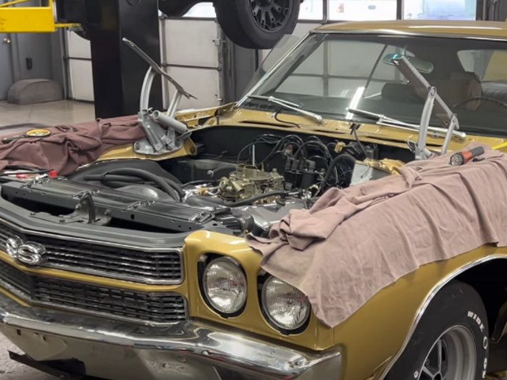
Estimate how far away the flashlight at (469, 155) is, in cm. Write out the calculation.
Endpoints: (449, 161), (485, 150)
Physical span ≈ 13.5 cm
Span in pixels = sqrt((485 - 449)^2 + (161 - 150)^2) = 38 px
Focal length ≈ 810 px
Distance = focal length * physical span / span in pixels = 810 * 13.5 / 38 = 287.8 cm
